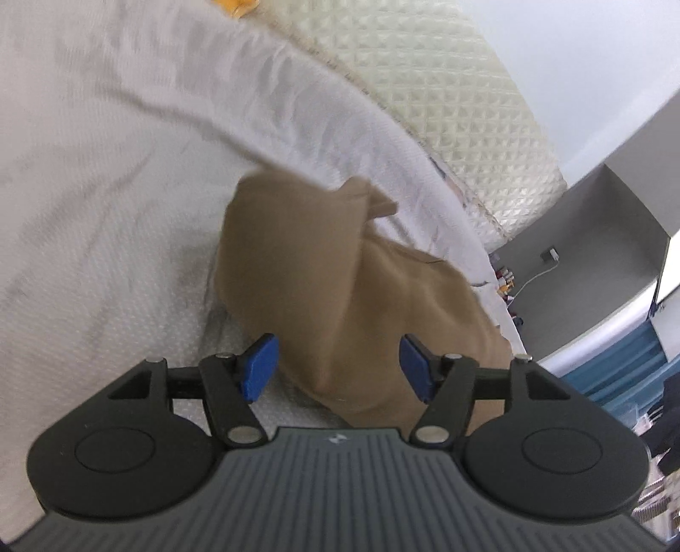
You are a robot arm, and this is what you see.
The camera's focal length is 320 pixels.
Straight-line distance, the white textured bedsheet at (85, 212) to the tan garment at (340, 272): eight inches.
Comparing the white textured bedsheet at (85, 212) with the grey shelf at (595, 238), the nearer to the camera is the white textured bedsheet.
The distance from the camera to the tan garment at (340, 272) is eight inches.
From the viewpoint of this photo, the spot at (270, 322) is seven inches away.
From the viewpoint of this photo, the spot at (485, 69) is twenty-seven inches away.
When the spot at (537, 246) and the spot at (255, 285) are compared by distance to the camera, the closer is the spot at (255, 285).
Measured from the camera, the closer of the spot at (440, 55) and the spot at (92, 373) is the spot at (92, 373).
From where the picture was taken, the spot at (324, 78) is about sixteen inches away.
